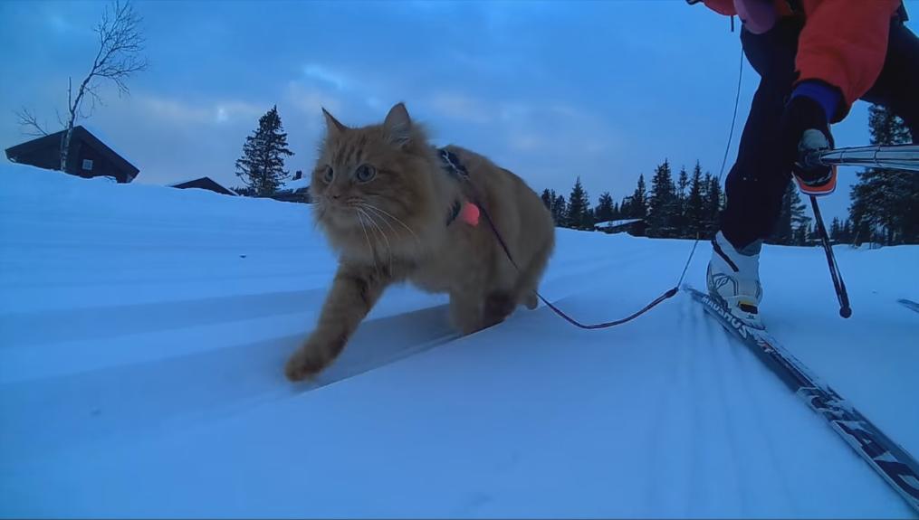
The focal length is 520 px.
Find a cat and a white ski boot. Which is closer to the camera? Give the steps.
Cat: pixel (418, 230), depth ≈ 88.3 cm
White ski boot: pixel (736, 278), depth ≈ 101.6 cm
Depths: 88.3 < 101.6
Closer: cat
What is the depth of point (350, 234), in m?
0.891
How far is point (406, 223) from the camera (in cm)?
88.1
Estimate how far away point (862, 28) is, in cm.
89.7
